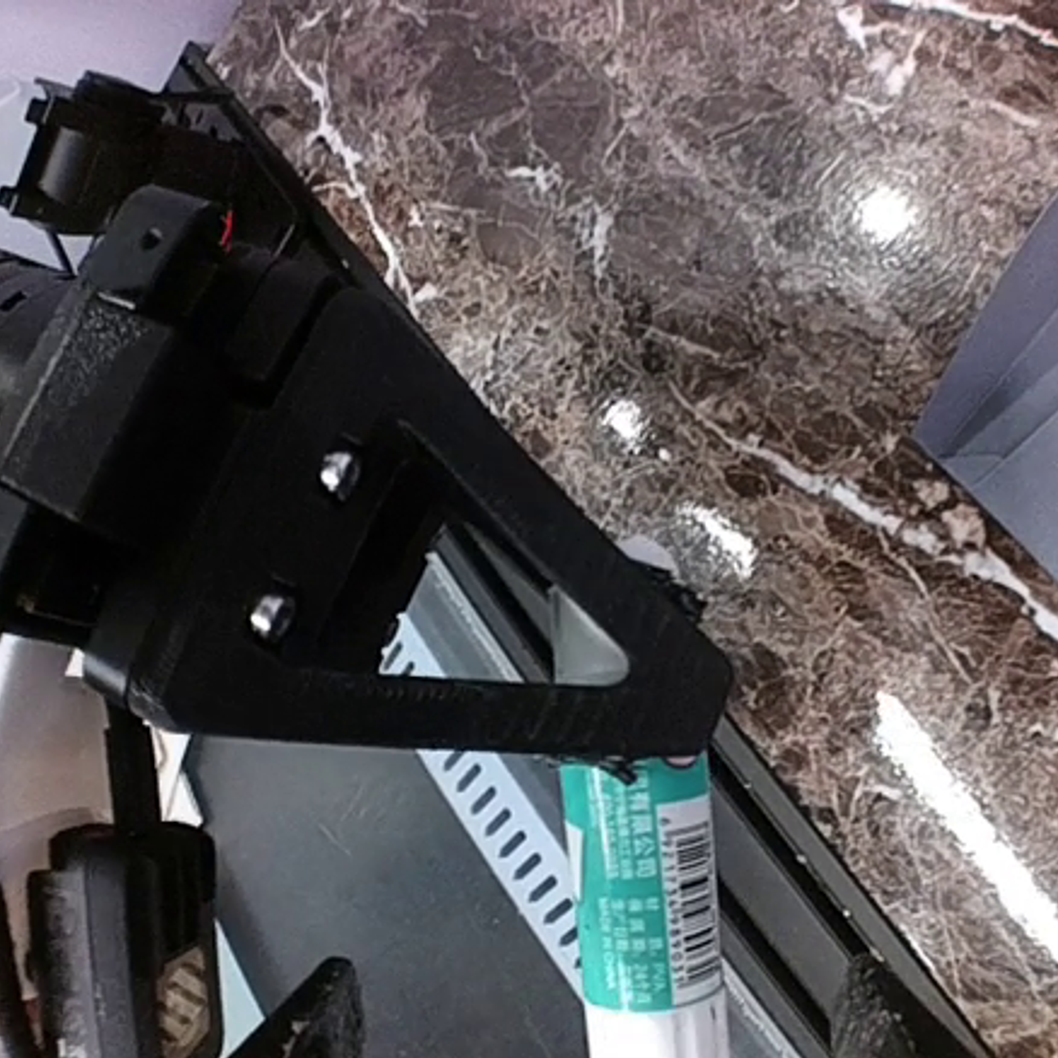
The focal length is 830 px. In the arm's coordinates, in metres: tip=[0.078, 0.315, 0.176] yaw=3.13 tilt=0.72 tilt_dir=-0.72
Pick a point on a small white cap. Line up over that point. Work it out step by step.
Small white cap: at (663, 1051)
Spot straight below the gripper: (698, 929)
Offset right in the image: about -0.003 m
Offset up in the image: about -0.021 m
Image right, in the arm's axes = (cos(yaw), sin(yaw)) = (cos(3.13), sin(3.13)) = (-1.000, 0.012)
Image up, in the arm's axes = (-sin(yaw), cos(yaw)) = (-0.012, -1.000)
Move = offset right * image right + offset up * image up = -0.003 * (-1.000, 0.012) + (-0.021) * (-0.012, -1.000) = (0.003, 0.021) m
Target = tip + move = (0.078, 0.315) + (0.003, 0.021) = (0.081, 0.336) m
Distance to move = sqrt(0.003^2 + 0.021^2) = 0.021 m
Lined up to begin with (within 0.02 m)? 0.021 >= 0.02, so no
